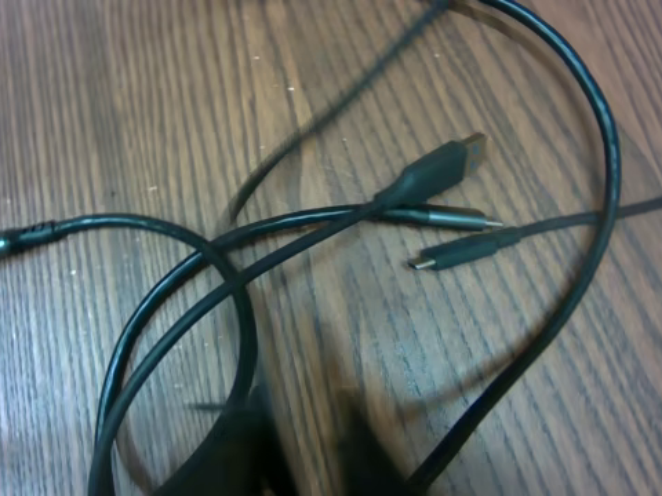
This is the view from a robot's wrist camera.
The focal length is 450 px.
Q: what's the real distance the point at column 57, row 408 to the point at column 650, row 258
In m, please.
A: 0.216
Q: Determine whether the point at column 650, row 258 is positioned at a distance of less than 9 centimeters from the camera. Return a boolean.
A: false
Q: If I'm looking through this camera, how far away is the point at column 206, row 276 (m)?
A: 0.159
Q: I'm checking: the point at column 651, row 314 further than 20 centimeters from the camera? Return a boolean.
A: false
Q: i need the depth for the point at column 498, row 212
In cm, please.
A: 16.6
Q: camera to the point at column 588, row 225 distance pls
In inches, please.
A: 6.5
